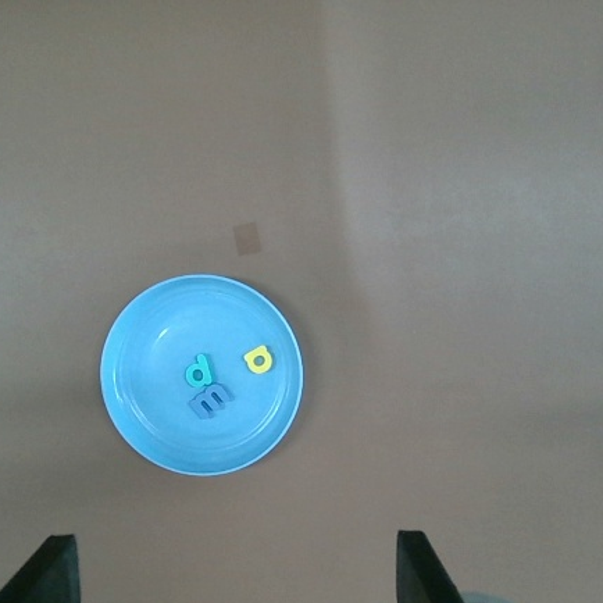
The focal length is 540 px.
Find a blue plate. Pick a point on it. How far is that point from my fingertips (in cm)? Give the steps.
Where the fingertips would meet: at (240, 543), depth ~ 16.4 cm
Blue plate: at (203, 364), depth ~ 53.9 cm
Forward = object depth - fingertip depth = 53.9 - 16.4 = 37.5 cm
Right of the fingertips ~ -6.0 cm
Down from the fingertips ~ -3.7 cm
Total distance = sqrt(forward**2 + right**2 + down**2) = sqrt(37.5**2 + (-6.0)**2 + (-3.7)**2) = 38.2 cm
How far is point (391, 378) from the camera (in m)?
0.544
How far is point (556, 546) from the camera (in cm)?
55.5
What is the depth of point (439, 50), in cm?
51.4
